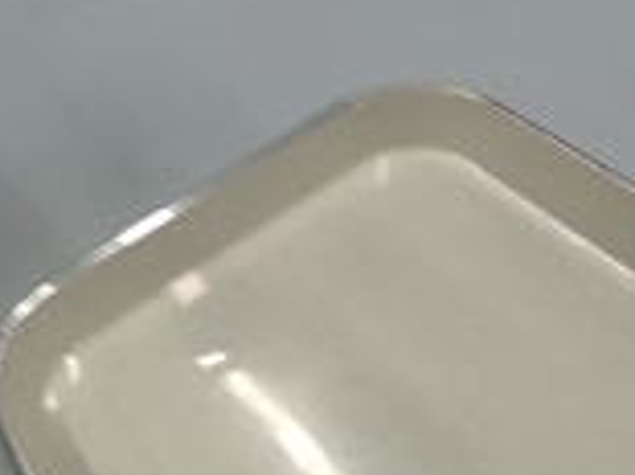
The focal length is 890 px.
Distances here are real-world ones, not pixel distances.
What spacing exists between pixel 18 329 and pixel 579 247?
0.139 meters

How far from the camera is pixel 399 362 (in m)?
0.209

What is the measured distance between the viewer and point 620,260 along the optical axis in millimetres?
220

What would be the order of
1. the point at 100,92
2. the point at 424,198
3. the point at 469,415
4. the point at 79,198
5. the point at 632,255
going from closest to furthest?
the point at 469,415
the point at 632,255
the point at 424,198
the point at 79,198
the point at 100,92

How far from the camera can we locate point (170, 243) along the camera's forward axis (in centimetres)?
23.1

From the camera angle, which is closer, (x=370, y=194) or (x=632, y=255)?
(x=632, y=255)

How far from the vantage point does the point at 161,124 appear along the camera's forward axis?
286 mm

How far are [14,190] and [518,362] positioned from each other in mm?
162

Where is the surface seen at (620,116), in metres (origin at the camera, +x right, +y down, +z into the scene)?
(0.084, -0.034, 0.259)

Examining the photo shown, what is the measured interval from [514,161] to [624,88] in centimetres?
5.2

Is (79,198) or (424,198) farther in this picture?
(79,198)

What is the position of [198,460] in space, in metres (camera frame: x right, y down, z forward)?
(-0.027, 0.050, 0.198)

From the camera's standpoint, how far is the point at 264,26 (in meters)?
0.316

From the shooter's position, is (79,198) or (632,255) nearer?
(632,255)

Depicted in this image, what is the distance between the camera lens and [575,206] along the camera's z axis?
22.7 centimetres

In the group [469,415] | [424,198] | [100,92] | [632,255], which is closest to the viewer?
[469,415]

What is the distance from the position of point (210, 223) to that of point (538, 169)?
0.085 m

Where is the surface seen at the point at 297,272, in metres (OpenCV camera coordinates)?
(-0.006, 0.009, 0.232)

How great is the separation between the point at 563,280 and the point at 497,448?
0.161 ft

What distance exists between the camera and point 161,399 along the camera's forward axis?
0.692ft

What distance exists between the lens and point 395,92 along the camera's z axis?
0.822 ft

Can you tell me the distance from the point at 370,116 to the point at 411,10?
0.242 ft

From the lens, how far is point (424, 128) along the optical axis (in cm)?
25.4
